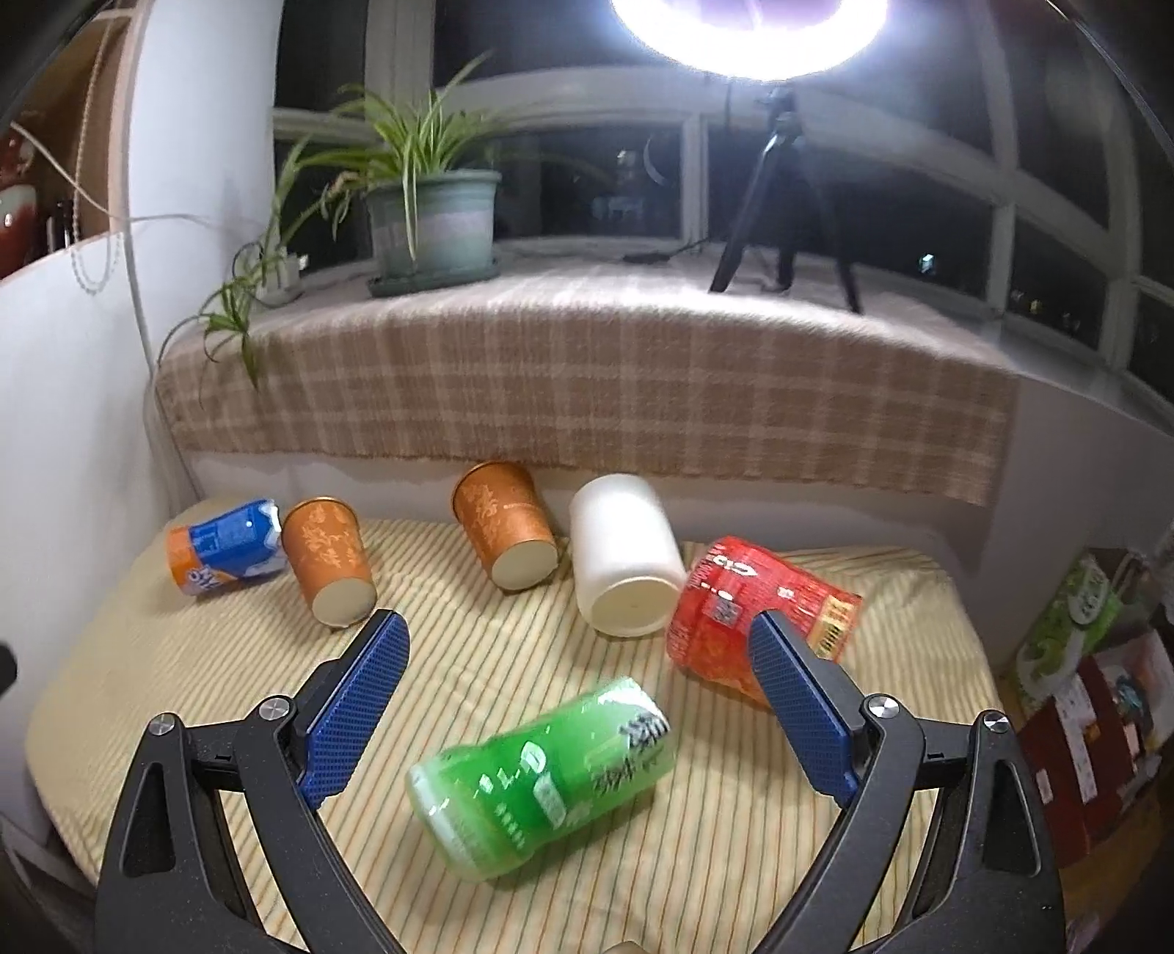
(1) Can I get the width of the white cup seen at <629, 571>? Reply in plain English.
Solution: roughly 2.6 inches
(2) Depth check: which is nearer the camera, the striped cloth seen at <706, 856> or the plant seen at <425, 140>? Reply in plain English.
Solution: That's the striped cloth.
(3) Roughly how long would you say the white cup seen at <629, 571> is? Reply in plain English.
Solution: around 4.5 inches
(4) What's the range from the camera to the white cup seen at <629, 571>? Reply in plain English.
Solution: The depth is 10.1 inches.
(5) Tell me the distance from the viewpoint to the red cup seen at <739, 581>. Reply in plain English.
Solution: Roughly 8.7 inches from the viewpoint.
